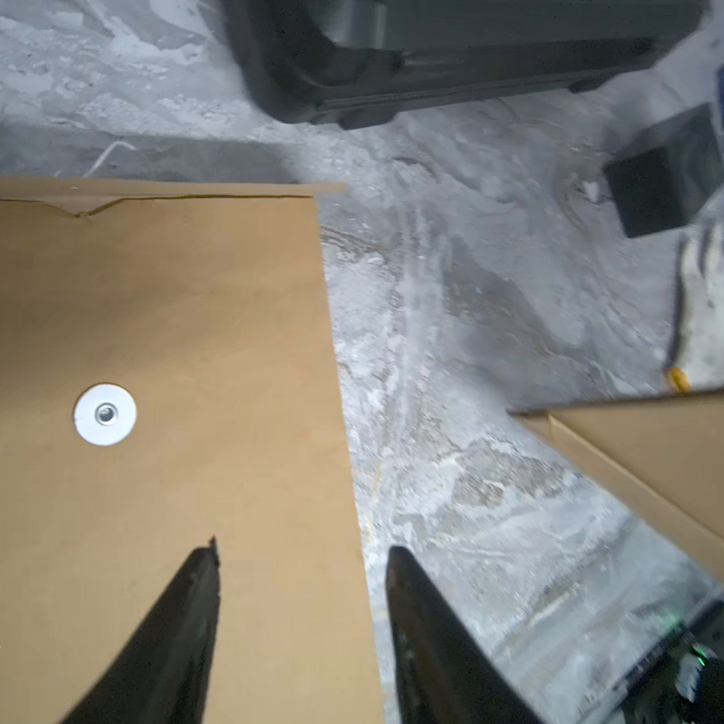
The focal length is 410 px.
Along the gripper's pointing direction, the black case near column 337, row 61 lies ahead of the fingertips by 14 centimetres.
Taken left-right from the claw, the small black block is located 31 centimetres right.
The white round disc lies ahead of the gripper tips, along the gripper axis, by 8 centimetres.
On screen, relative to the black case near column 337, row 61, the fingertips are lower.
